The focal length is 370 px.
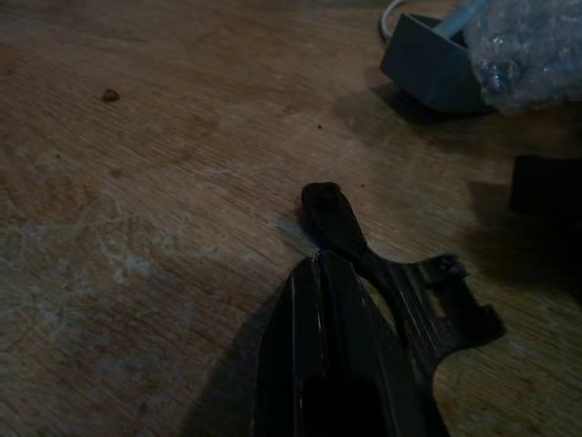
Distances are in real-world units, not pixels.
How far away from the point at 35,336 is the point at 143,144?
0.09m

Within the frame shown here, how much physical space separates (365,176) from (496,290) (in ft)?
0.22

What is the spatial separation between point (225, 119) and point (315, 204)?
3.32 inches

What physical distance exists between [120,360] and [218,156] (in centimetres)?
9.2

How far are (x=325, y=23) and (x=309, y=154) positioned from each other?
0.15m

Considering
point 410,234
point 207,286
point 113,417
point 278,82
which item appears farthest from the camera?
point 278,82

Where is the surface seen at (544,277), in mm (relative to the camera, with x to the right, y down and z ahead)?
(83, 21, 122)

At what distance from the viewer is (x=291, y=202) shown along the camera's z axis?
14.6cm

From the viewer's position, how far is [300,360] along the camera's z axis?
0.07 meters

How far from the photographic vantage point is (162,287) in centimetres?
11.6

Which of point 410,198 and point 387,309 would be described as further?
point 410,198

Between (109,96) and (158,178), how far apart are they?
0.08 m

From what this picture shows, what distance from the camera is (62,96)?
0.20m

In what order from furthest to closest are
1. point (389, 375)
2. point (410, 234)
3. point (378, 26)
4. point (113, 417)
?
point (378, 26), point (410, 234), point (113, 417), point (389, 375)

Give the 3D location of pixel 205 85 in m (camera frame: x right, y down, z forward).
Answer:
(-0.048, -0.072, 0.208)

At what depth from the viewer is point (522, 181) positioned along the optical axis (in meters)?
0.11

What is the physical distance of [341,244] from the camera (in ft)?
0.39

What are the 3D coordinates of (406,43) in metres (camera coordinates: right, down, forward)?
(0.055, -0.082, 0.178)

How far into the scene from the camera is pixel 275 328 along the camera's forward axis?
0.08m

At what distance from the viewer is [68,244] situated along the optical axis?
5.02 inches

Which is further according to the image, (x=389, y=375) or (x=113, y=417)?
(x=113, y=417)

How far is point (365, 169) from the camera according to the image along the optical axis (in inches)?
6.35

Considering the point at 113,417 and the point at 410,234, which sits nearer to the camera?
the point at 113,417
